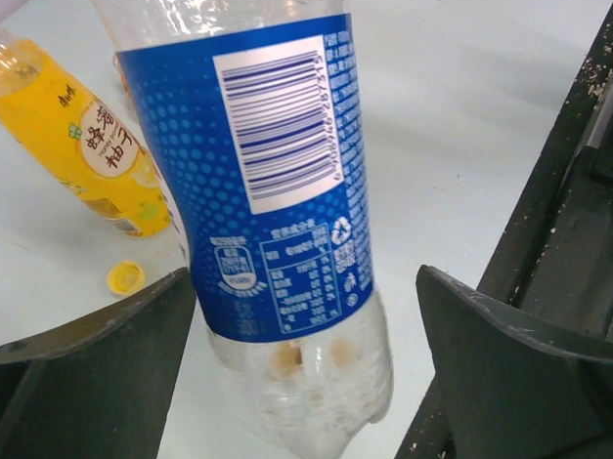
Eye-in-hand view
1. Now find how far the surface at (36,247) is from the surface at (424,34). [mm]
470
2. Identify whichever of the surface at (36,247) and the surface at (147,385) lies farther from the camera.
surface at (36,247)
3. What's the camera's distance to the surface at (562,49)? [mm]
403
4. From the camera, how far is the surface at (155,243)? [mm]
358
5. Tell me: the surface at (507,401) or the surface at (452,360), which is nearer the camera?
surface at (507,401)
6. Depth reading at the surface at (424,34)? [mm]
433
